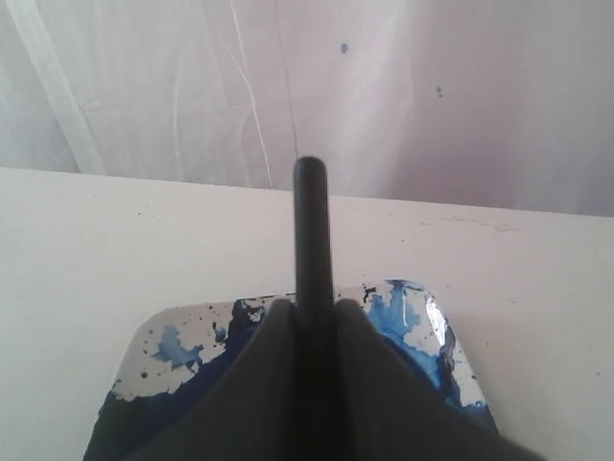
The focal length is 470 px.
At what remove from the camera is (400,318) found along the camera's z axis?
0.351m

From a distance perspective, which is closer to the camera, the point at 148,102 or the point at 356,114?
the point at 356,114

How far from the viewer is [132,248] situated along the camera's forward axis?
1.656ft

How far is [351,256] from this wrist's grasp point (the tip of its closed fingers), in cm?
32.6

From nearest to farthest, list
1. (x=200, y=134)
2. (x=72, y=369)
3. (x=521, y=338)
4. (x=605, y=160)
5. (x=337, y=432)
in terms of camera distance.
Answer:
1. (x=337, y=432)
2. (x=521, y=338)
3. (x=72, y=369)
4. (x=605, y=160)
5. (x=200, y=134)

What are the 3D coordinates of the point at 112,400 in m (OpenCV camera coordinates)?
(-0.127, 0.126, 0.314)

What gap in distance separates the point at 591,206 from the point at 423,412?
0.554 meters

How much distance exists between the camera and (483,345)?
0.338m

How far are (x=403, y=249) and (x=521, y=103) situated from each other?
21.0 centimetres

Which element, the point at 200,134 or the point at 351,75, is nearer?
the point at 351,75

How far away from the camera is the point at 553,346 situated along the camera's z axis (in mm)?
330

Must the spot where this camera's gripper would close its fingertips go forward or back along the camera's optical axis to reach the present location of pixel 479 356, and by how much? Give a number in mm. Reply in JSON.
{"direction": "forward", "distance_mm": 210}

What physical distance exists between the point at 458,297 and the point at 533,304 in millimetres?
55

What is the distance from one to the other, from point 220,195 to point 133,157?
10.90 inches

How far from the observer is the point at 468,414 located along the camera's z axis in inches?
11.03

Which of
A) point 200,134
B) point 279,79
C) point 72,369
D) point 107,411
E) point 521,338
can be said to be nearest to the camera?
point 107,411

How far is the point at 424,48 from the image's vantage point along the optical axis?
20.05 inches

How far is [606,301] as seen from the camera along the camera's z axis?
1.176ft

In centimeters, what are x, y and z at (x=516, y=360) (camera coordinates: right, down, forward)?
(14.3, 10.2, 32.3)

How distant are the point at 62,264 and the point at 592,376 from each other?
47.8cm

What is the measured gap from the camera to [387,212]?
1.644ft

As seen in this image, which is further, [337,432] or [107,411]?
[107,411]

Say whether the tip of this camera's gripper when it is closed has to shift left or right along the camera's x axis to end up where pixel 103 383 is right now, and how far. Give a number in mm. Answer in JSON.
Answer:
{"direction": "left", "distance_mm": 152}

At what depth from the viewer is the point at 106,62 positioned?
2.293ft

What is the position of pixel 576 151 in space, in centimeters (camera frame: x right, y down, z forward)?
(28.8, -6.3, 50.9)

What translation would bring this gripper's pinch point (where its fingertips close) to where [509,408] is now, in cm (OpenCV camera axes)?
(12.4, 8.9, 17.4)
